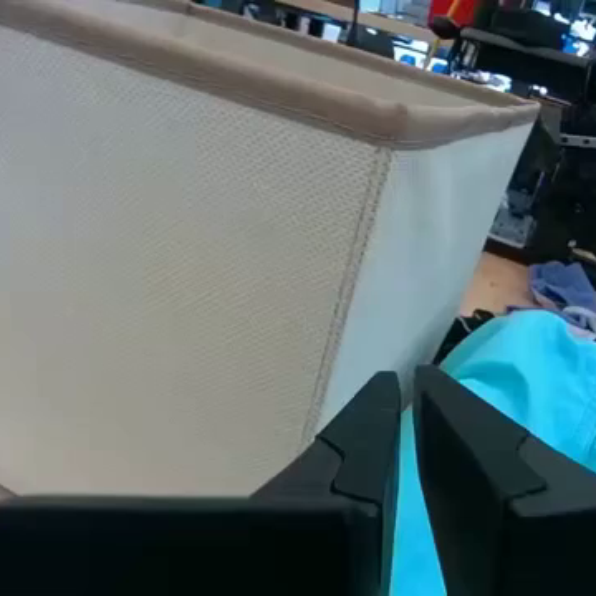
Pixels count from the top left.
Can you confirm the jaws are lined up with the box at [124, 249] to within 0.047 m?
Nope.
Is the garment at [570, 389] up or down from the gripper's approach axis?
Down.
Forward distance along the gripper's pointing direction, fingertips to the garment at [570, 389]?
5.3 in.
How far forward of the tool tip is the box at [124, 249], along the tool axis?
2.3 in.
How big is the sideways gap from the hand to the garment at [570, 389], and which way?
3.7 in to the right.
